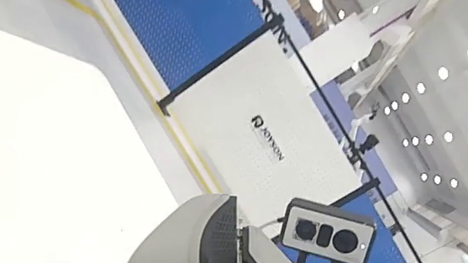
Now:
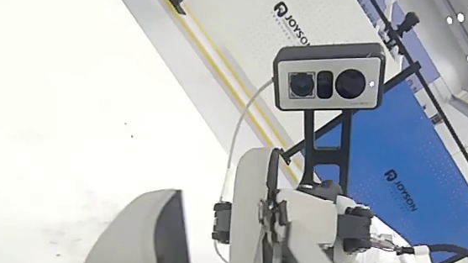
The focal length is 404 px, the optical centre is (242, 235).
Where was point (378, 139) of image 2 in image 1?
hidden
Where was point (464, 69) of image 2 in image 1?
[418, 185]
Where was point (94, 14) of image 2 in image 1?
[101, 122]
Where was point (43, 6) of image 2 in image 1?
[59, 113]
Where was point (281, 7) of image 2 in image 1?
[257, 119]
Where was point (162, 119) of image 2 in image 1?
[150, 217]
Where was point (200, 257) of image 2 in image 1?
out of view
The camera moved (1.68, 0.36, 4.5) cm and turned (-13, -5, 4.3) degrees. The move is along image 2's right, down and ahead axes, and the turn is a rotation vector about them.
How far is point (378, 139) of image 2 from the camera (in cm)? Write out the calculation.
Same point in image 1: hidden, so can't triangulate
Depth ≈ 297.3 cm
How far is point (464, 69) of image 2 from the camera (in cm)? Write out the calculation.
Same point in image 1: (418, 185)
Lens distortion: too large to triangulate
Depth ≈ 586.5 cm
